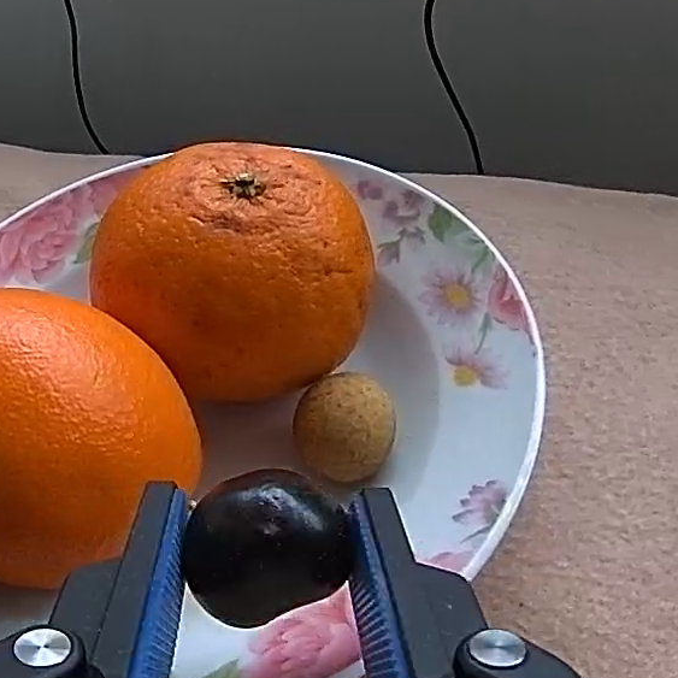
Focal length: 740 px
Could you tell me the width of the small tan fruit seen at column 345, row 414?
0.024 metres
Out of the dark cherry seen at column 270, row 546 and the small tan fruit seen at column 345, row 414, which one is the farther away?
the small tan fruit
How far into the scene is the floral plate, counting from the camera?
0.183 metres
